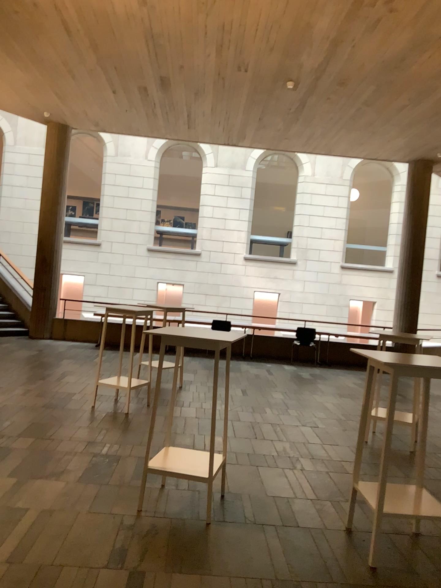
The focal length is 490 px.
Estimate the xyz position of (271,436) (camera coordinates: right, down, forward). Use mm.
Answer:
(500, 1454, 4926)

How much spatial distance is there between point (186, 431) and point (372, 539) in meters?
2.47

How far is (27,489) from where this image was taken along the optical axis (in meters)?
3.33

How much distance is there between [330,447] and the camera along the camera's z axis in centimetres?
473

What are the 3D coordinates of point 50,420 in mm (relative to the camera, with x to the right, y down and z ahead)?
(-1673, 1254, 4781)

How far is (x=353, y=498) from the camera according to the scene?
10.8 feet

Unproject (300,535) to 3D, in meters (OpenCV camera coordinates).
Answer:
(0.49, 1.51, 3.03)

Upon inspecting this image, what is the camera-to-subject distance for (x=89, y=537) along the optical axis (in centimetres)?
278

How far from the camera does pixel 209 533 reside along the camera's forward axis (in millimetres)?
2959

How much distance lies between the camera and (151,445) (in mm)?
4406

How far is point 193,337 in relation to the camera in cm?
327

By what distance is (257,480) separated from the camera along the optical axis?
3836 millimetres

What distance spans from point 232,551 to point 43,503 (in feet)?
4.15

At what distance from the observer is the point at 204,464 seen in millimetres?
3344
